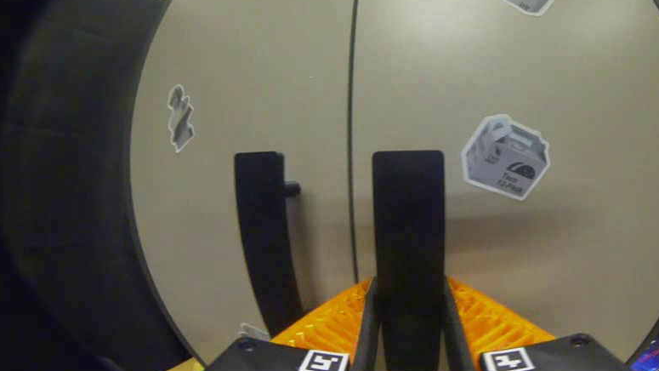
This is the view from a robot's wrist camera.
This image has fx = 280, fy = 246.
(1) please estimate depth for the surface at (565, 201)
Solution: 11 cm
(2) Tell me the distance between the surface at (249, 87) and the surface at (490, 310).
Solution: 20 cm
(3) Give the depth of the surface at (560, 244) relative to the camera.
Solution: 11 cm
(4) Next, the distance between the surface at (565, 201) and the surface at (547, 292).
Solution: 7 cm
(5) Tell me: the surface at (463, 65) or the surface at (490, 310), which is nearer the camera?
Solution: the surface at (490, 310)
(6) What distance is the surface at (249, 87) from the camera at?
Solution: 17 cm
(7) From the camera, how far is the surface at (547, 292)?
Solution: 11 cm
